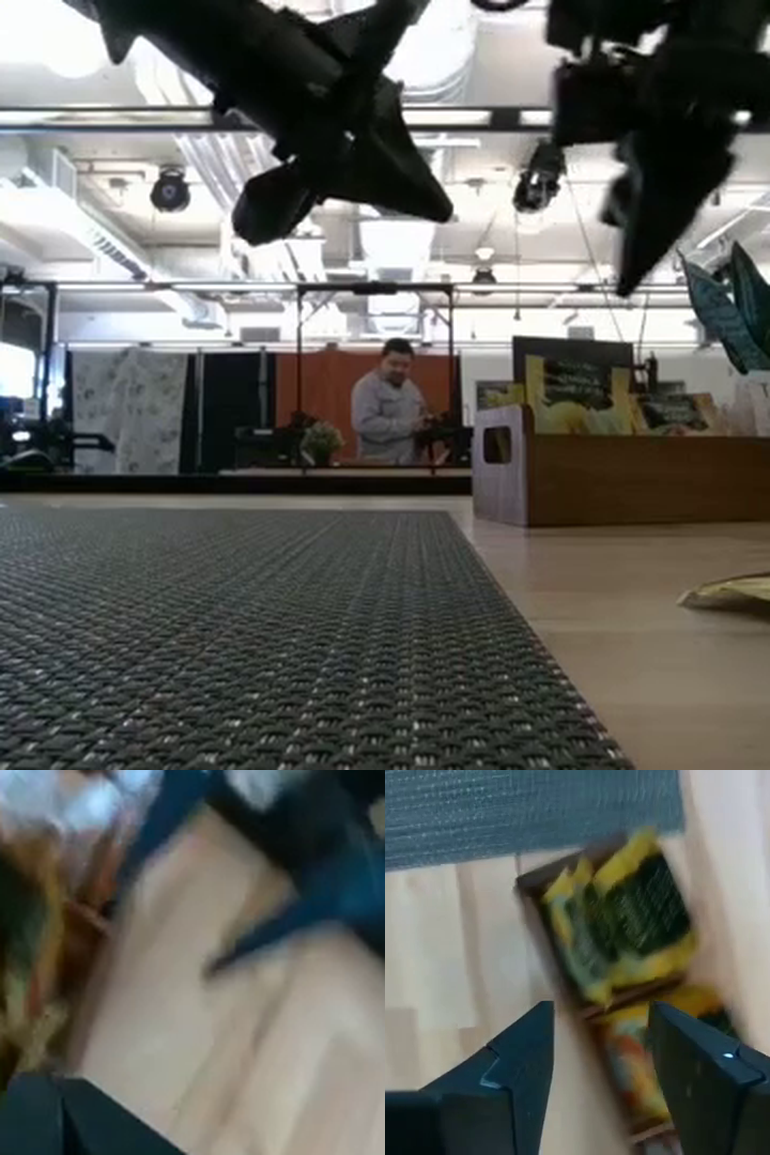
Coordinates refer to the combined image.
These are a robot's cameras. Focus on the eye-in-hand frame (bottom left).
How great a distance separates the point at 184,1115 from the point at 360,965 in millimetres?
203

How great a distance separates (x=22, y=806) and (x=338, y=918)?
0.163m

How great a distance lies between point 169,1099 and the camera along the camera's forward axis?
14.69 inches

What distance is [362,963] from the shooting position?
534mm

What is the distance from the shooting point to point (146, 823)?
20.3 cm

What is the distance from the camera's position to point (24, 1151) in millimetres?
78

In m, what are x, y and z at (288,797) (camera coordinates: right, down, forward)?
(0.057, -0.105, 0.523)

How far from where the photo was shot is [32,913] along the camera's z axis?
28.9 cm

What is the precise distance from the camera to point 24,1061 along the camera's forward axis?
26.1 centimetres

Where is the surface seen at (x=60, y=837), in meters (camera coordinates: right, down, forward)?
(-0.055, -0.052, 0.317)

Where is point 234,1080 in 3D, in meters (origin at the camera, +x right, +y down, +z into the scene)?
(0.019, 0.060, 0.407)

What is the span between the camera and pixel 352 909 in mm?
194

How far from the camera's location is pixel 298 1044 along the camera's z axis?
45.3cm

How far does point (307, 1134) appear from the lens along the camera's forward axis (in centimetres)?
41.9

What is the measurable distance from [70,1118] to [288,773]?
0.460 metres
